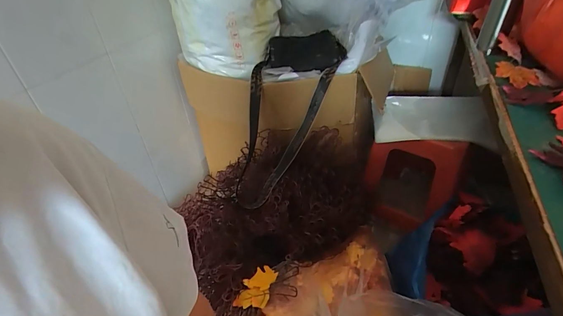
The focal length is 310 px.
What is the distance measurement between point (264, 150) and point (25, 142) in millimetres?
873

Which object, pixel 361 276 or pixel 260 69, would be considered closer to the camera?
pixel 361 276

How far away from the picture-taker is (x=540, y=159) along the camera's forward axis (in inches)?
18.53

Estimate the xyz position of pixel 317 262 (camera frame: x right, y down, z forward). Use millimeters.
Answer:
(104, 301, 891)

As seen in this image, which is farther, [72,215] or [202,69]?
[202,69]

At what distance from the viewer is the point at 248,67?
1007mm

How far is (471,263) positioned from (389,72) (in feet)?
2.19

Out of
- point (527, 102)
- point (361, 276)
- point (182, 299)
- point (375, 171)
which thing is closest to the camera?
point (182, 299)

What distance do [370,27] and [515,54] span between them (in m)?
0.40

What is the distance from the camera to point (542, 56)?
63.7cm

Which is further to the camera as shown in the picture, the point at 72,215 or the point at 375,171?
the point at 375,171

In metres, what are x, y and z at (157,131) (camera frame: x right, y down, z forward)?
(-0.642, -0.138, 1.599)

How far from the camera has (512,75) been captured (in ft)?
2.13

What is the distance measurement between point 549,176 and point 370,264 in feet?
1.57

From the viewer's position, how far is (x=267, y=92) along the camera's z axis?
95.6 centimetres

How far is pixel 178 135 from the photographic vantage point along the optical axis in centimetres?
152.4

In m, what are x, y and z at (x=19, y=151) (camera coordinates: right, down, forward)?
(-0.138, -0.004, 0.162)

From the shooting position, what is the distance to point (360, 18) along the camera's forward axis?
96.3 centimetres

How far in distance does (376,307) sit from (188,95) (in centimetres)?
102.8

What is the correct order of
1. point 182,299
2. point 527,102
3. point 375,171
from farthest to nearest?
point 375,171, point 527,102, point 182,299

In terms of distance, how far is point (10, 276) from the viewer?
0.15 meters

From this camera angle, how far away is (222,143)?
1.36 metres

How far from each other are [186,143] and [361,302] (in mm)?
1170
